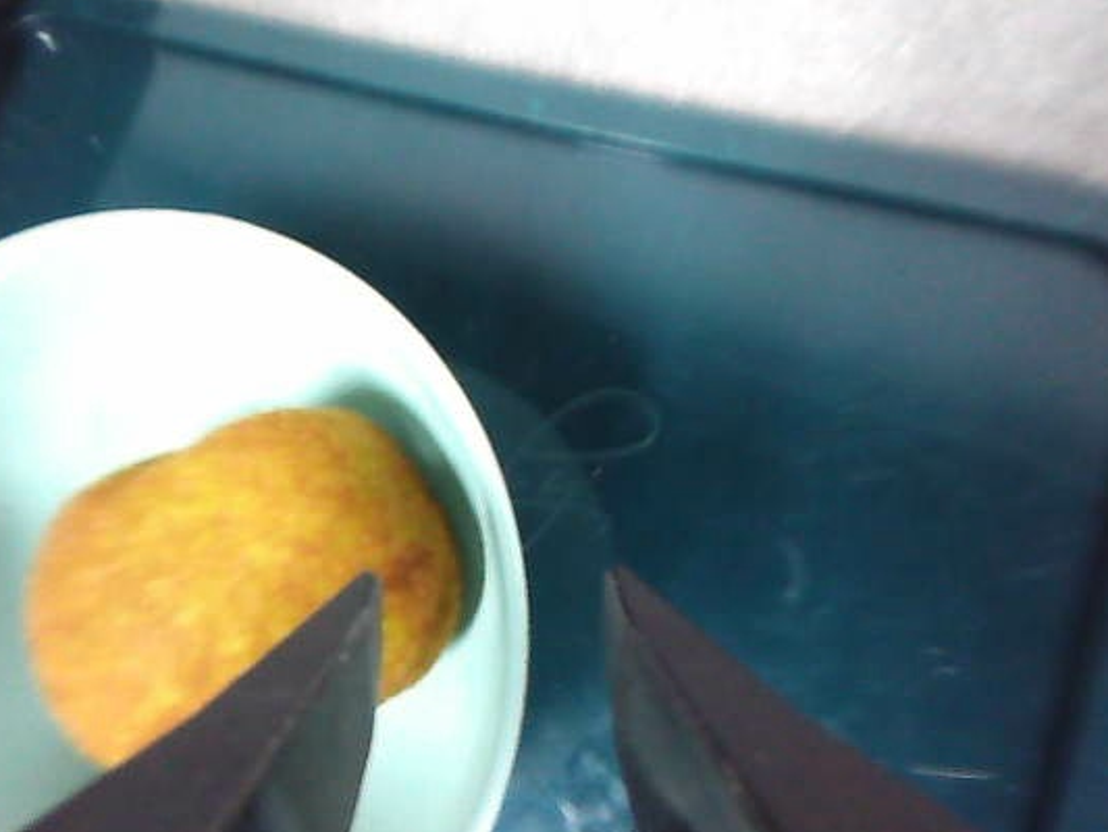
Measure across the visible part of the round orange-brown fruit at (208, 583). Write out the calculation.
True size ≈ 7.0 cm
Edges: (26, 628), (450, 525)
Size in the image = √((450 − 26)² + (628 − 525)²) = 436 px
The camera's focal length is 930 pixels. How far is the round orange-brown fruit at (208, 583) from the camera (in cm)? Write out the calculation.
Distance from the camera = focal length × true size ÷ size in the image = 930 × 7.0 ÷ 436 = 14.9 cm
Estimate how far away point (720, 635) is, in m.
0.168
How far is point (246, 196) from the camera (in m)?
0.204
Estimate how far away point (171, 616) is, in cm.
13.6
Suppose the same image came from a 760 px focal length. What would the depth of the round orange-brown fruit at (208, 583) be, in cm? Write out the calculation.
Distance from the camera = focal length × true size ÷ size in the image = 760 × 7.0 ÷ 436 = 12.2 cm
